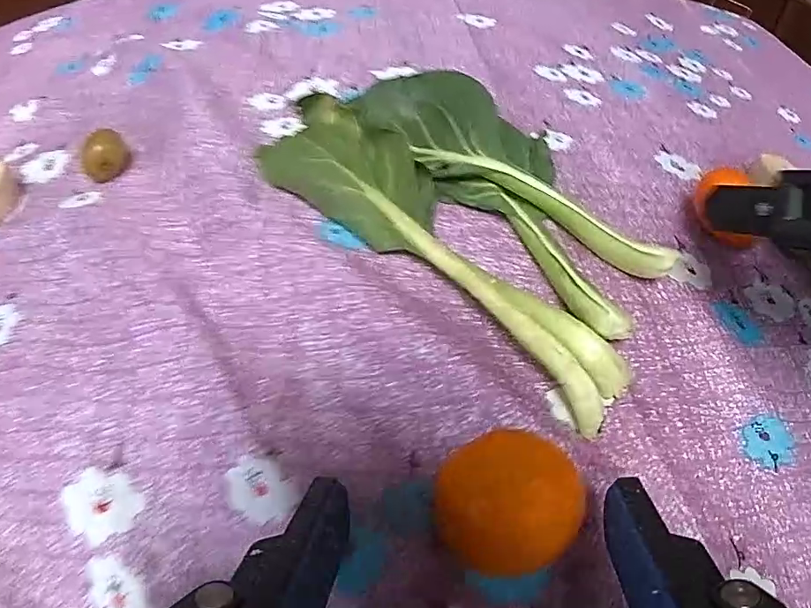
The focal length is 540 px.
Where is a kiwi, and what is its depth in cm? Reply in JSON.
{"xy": [106, 153], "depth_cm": 18.4}
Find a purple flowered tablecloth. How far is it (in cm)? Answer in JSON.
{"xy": [144, 317], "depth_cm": 15.5}
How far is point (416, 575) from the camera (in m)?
0.125
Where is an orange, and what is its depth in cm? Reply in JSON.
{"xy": [509, 502], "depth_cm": 11.4}
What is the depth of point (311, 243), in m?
0.182
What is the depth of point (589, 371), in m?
0.162
